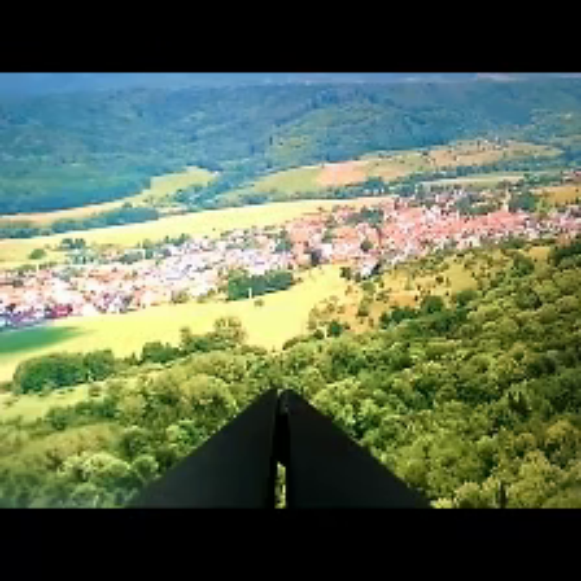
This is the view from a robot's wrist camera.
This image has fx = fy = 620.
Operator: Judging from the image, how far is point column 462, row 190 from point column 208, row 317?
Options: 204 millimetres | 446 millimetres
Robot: 204 millimetres
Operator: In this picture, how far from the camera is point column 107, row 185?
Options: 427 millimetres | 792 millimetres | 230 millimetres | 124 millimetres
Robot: 427 millimetres
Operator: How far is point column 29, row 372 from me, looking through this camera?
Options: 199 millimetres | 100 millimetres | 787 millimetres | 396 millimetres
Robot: 396 millimetres
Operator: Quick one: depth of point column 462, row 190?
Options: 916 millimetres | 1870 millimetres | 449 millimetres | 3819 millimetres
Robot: 449 millimetres
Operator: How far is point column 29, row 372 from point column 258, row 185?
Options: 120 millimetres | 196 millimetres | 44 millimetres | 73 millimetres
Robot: 196 millimetres
